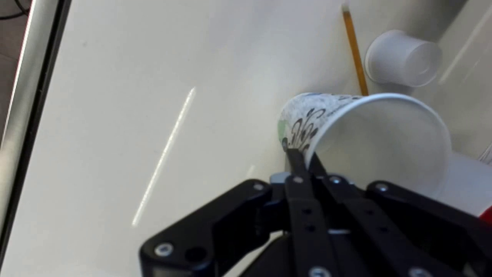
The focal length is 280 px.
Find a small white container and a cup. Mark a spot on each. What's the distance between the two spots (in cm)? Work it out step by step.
Small white container: at (403, 57), depth ≈ 22.3 cm
Cup: at (313, 122), depth ≈ 17.3 cm
Offset in the image plane ≈ 9.9 cm
Depth offset = 22.3 − 17.3 = 5.0 cm
Straight-line distance = √(offset in the image plane² + depth offset²) = √(9.9² + 5.0²) = 11.1 cm
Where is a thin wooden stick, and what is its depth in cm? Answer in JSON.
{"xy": [356, 54], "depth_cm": 26.2}
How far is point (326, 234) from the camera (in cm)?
8.6
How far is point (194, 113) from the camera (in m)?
0.261
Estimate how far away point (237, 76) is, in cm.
25.4
